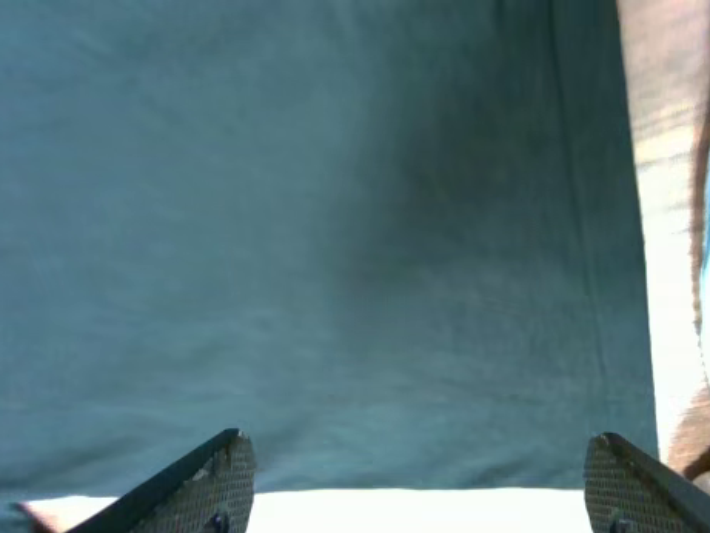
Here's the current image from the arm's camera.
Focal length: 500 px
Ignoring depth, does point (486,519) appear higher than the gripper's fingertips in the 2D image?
no
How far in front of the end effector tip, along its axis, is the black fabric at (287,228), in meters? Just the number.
0.104
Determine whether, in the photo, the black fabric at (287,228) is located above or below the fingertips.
above
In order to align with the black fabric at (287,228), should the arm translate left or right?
left
